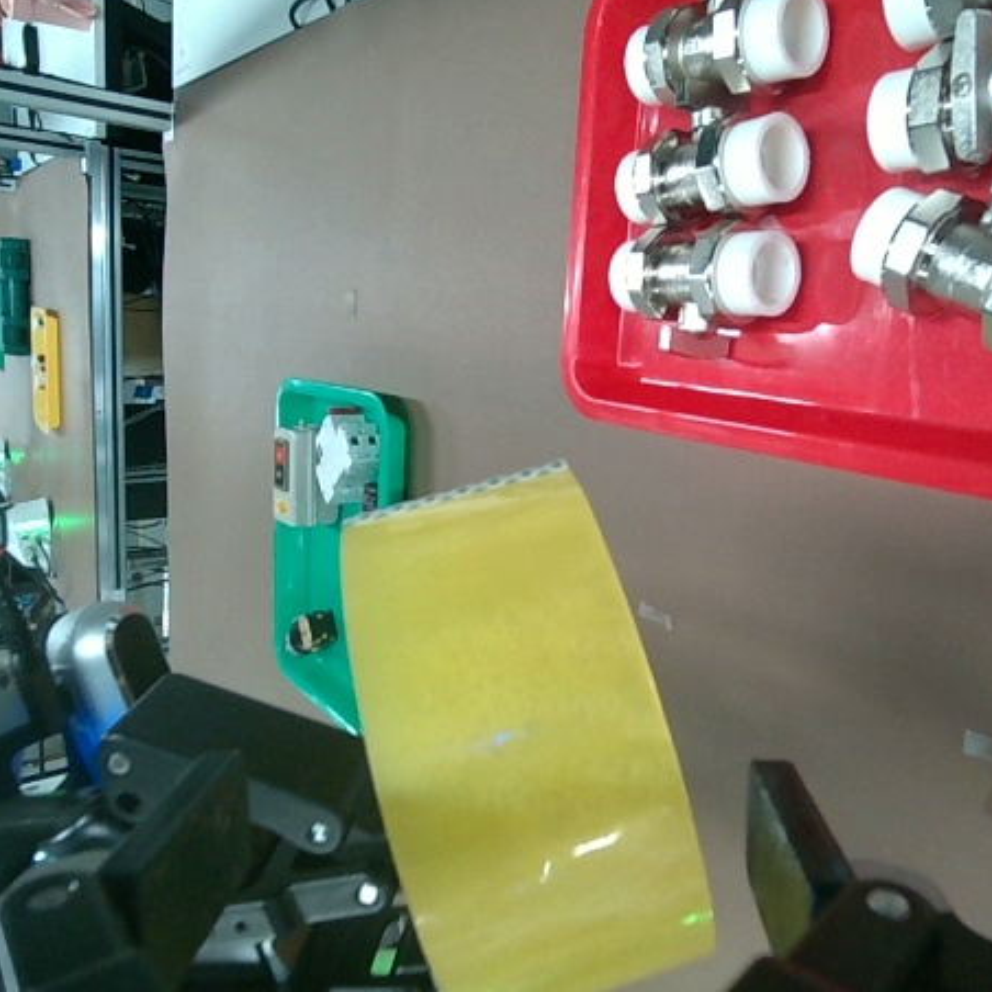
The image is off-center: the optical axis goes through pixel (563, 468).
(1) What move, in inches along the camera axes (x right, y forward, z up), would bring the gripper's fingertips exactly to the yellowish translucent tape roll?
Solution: [0.1, -0.2, 0.3]
